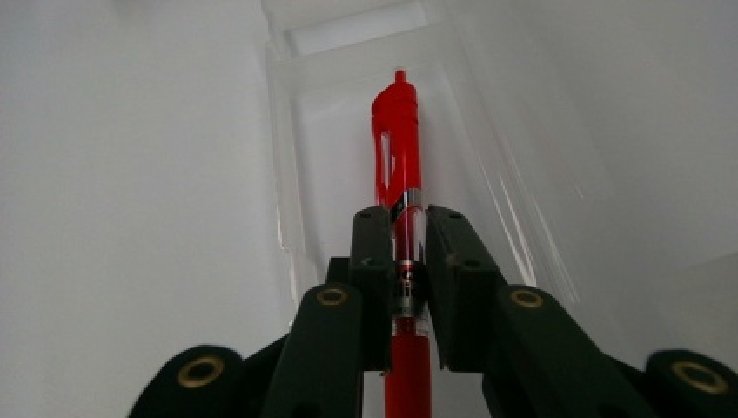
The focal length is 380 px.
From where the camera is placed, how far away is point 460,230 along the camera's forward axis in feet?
0.278

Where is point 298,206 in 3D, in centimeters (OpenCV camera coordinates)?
(-2.6, -0.1, 14.1)

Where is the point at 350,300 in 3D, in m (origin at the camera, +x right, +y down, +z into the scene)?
(-0.003, 0.016, 0.067)

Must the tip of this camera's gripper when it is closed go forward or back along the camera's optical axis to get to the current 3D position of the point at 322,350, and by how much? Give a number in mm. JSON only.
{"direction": "back", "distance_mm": 57}

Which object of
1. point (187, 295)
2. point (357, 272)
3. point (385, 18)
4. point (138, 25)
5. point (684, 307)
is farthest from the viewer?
point (138, 25)

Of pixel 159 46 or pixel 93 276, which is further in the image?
pixel 159 46

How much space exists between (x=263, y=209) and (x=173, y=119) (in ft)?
0.217

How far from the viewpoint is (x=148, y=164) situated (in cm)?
15.8

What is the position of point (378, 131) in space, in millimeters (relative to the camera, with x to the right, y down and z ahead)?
(3, -23, 115)

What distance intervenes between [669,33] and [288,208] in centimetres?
16.6

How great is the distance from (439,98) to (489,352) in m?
0.108

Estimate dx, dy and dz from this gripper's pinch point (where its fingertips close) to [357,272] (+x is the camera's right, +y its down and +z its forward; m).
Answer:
(-0.011, 0.006, -0.040)

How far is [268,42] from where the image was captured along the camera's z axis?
178 millimetres

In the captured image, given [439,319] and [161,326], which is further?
[161,326]

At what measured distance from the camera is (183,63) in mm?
180

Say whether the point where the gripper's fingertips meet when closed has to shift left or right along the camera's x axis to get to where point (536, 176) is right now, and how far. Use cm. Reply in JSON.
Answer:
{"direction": "right", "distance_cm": 5.1}

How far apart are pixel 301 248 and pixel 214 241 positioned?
0.034 m

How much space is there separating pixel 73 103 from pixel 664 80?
25.5 centimetres

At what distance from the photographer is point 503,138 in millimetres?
141

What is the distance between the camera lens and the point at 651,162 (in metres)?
0.130

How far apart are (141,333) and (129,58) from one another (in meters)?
0.137

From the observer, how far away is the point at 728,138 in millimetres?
130

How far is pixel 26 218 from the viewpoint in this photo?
15.5 cm

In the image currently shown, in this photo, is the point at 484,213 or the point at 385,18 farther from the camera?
the point at 385,18

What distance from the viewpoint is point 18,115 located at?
0.180 m

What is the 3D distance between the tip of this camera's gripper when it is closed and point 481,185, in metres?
0.041

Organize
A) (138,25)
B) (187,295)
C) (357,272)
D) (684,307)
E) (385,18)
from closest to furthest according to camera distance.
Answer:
(357,272) → (684,307) → (187,295) → (385,18) → (138,25)
